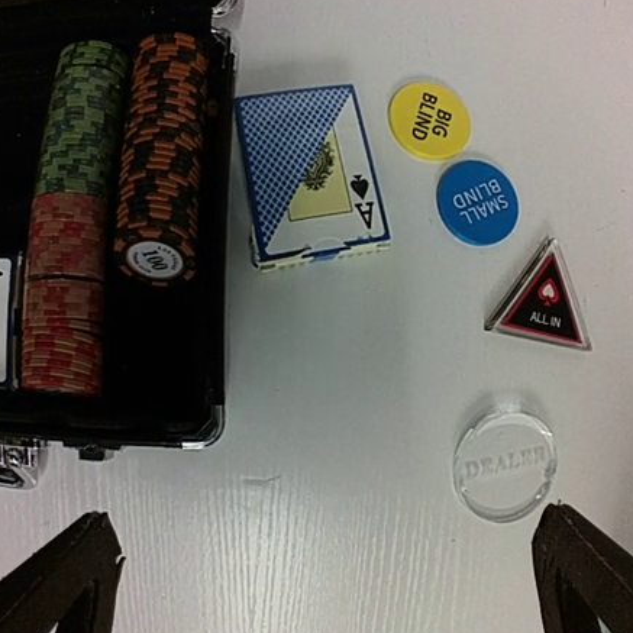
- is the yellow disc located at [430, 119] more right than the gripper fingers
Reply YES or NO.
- YES
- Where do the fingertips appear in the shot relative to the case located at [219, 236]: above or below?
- The fingertips appear below the case located at [219, 236] in the shot.
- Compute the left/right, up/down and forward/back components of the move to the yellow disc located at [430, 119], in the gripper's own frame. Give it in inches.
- In gripper coordinates, the offset from the fingertips to the yellow disc located at [430, 119] is 2.5 in to the right, 2.2 in up and 9.0 in forward.
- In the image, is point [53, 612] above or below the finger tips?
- Point [53, 612] appears below the finger tips in the image.
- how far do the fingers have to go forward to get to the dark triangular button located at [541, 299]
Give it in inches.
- It's 6.9 in.
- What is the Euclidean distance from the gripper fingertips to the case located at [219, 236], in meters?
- The fingertips are 0.157 m from the case located at [219, 236].
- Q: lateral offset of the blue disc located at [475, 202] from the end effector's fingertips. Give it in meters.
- That's 0.087 m to the right.
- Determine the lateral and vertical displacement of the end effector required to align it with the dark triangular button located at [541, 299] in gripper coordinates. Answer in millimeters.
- To center the dark triangular button located at [541, 299] on the tool axis, the gripper moves 124 mm to the right and 33 mm down.
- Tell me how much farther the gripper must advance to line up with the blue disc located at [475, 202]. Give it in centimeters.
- It's 20.3 cm.
